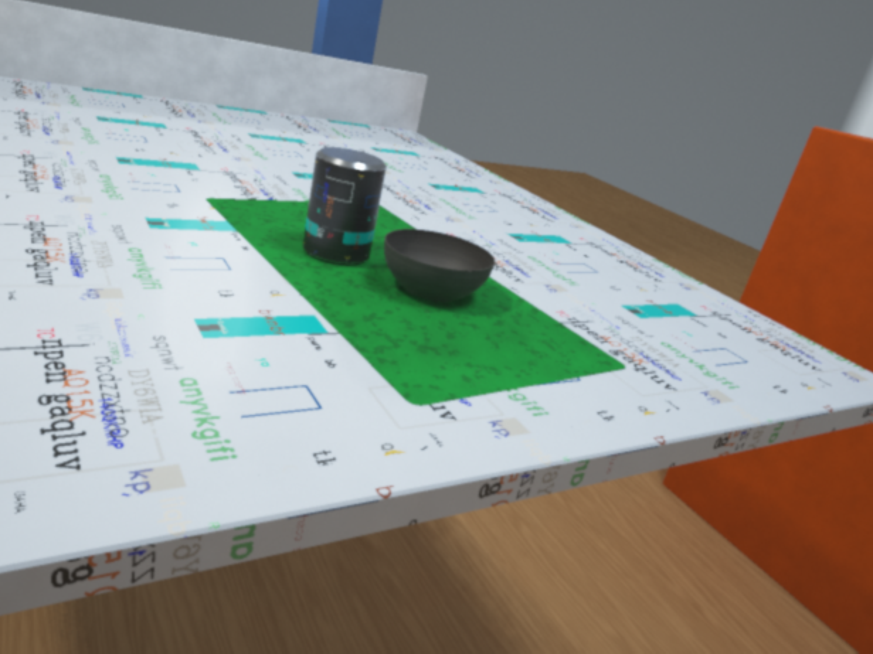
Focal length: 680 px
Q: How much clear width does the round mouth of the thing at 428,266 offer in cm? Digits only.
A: 11.3
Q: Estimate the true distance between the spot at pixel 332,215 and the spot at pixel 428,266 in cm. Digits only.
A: 12.5
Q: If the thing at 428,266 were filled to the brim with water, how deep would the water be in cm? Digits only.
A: 4.1
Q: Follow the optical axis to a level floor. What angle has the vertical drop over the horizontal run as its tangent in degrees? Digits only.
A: 24
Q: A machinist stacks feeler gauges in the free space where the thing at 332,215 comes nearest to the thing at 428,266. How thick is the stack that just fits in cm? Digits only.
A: 2.3
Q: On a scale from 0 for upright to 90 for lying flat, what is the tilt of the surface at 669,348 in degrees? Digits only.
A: 90
